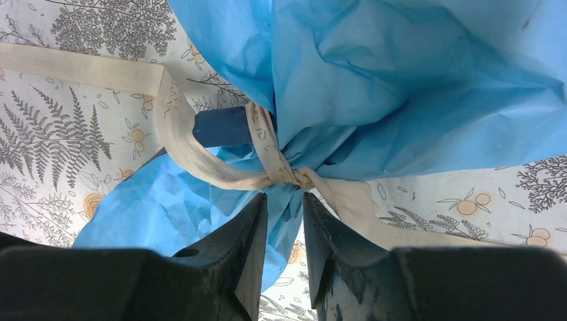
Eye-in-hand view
**Question:** How much farther into the scene does the surface at (222, 64) lie than the bunched paper at (400, 80) (centimeters)? Digits only.
**Answer:** 3.9

**Question:** Could you estimate how far the surface at (503, 198) is from the camera (centimeters)? Digits only.
**Answer:** 18.5

**Question:** How far off is the surface at (43, 118) from whoever took this picture (centimeters)? Digits only.
**Answer:** 27.2

**Question:** How far apart are the surface at (43, 118) and the surface at (222, 64) in real space, point to point (centimeters)? Digits only.
**Answer:** 23.1

**Question:** How far apart are the bunched paper at (400, 80) and the cream ribbon at (201, 166) in real space, point to point (centimeters)? Digits only.
**Answer:** 9.9

**Question:** What is the depth value of the cream ribbon at (201, 166) (centimeters)? Digits only.
**Answer:** 14.5

